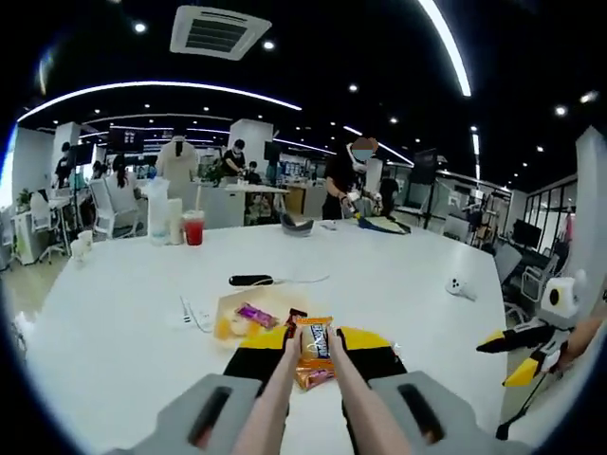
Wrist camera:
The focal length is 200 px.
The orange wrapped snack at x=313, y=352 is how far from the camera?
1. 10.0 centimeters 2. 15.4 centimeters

1

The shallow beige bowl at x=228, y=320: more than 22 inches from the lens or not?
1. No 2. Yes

1

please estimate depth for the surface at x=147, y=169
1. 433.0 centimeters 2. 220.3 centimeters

1

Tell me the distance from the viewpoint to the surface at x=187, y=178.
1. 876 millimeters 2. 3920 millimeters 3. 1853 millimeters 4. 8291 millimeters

3

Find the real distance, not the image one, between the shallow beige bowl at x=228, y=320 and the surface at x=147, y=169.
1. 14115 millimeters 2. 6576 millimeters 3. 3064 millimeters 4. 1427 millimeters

2

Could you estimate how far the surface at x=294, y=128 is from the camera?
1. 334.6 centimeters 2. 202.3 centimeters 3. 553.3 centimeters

3

